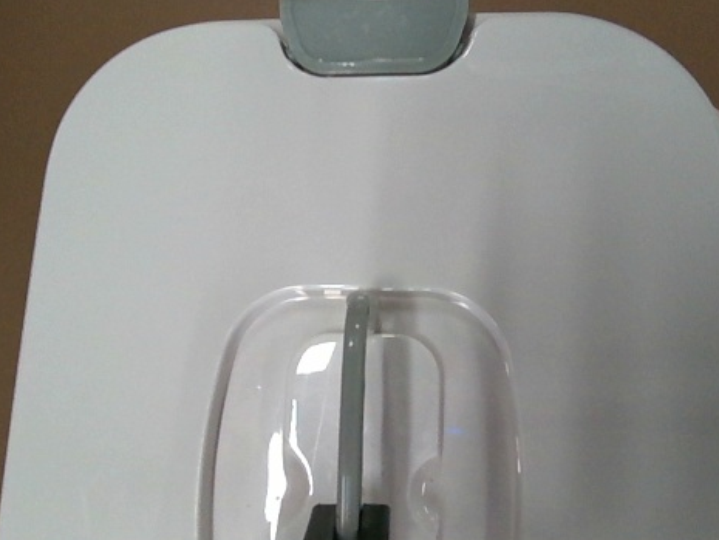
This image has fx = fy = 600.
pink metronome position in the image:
Not in the image.
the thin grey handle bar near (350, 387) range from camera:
0.17 m.
